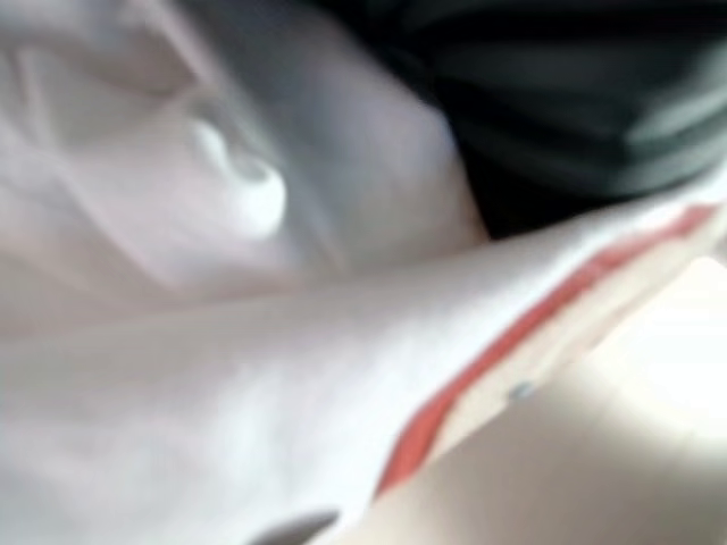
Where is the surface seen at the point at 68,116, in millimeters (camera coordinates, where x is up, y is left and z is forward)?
(35, 60, 70)

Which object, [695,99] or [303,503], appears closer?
[695,99]

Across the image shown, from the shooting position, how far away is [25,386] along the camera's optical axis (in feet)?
0.200

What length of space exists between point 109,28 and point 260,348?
0.072m

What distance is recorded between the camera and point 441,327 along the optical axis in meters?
0.070

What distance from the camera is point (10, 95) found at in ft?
0.223

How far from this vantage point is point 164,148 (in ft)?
0.224

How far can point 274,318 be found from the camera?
0.228 feet

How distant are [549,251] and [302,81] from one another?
0.059 meters

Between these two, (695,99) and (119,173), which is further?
(119,173)

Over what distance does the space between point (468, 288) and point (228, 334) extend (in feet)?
0.156

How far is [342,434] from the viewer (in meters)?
0.071

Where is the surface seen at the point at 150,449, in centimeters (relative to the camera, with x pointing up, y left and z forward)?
(-2.7, 3.9, 6.2)

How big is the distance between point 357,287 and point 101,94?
0.065 metres

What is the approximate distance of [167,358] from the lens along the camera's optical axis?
6.6 cm

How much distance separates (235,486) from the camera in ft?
0.216

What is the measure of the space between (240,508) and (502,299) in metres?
0.064

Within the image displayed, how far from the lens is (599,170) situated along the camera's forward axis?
58 mm

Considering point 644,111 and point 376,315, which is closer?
point 644,111

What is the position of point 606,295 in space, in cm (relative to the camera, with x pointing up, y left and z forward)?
(-0.1, -5.2, 7.9)
